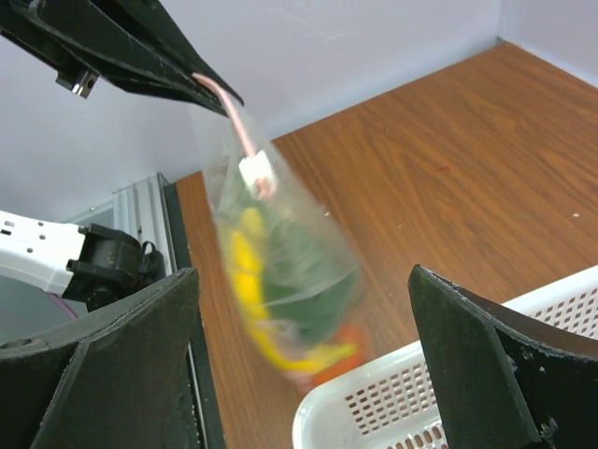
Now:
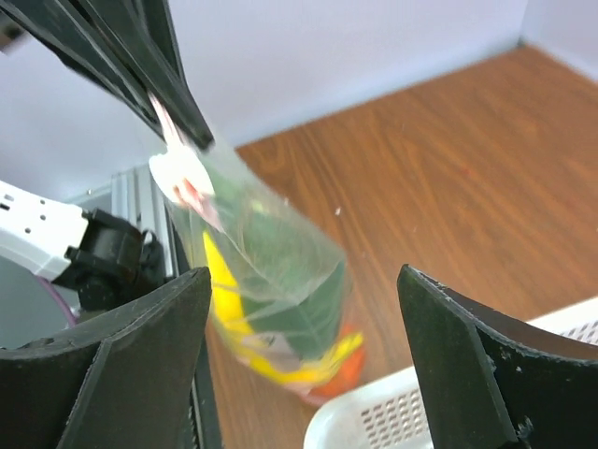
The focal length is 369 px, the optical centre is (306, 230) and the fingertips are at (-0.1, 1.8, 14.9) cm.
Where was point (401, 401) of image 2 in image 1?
[386, 384]
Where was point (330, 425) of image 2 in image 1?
[317, 410]
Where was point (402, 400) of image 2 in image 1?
[386, 383]
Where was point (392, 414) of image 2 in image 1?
[377, 398]
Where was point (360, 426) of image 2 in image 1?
[347, 410]
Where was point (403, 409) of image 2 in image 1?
[387, 392]
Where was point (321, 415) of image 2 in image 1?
[309, 401]
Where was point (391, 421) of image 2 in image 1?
[377, 404]
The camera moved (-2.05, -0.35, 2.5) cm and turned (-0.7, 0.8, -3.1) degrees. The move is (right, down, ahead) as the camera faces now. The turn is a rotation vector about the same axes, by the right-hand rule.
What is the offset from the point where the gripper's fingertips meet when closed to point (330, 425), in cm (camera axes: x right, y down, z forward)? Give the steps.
Match in image 1: (317, 410)
Lens distortion: small
With the camera's turn undone = (317, 410) rotated by (0.7, -0.8, 3.1) degrees = (302, 405)
Parallax in x = 302 - 330 = -28 px
Pixels from centre = 302 - 306 = -4 px
Depth = (focal length · move right - pixels from centre · move ahead) / parallax = (369 · (-2.05) - (-4) · 2.5) / (-28) = (-756.45 - (-10)) / (-28) = -746.45 / (-28) = 26.7 cm
Right of the camera = (x - centre x) · depth / focal length = (330 - 306) · 26.7 / 369 = 1.7 cm
Down from the camera = (y - centre y) · depth / focal length = (425 - 230) · 26.7 / 369 = 14.1 cm
From the fingertips = (right, down, depth) - fingertips = (1.7, 14.1, 26.7) - (-0.1, 1.8, 14.9) = (1.8, 12.3, 11.8) cm
Is that point where the fingertips would close? no
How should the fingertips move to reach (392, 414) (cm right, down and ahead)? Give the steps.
Match in image 1: (377, 398)
Lens distortion: small
With the camera's turn undone = (377, 398) rotated by (0.7, -0.8, 3.1) degrees = (362, 396)
Parallax in x = 362 - 392 = -30 px
Pixels from centre = 362 - 306 = 56 px
Depth = (focal length · move right - pixels from centre · move ahead) / parallax = (369 · (-2.05) - 56 · 2.5) / (-30) = (-756.45 - 140) / (-30) = -896.45 / (-30) = 29.9 cm
Right of the camera ≈ 7.1 cm
Down from the camera ≈ 15.1 cm
From the fingertips = (right, down, depth) - fingertips = (7.1, 15.1, 29.9) - (-0.1, 1.8, 14.9) = (7.2, 13.3, 15.0) cm
Is that point where the fingertips would close? no
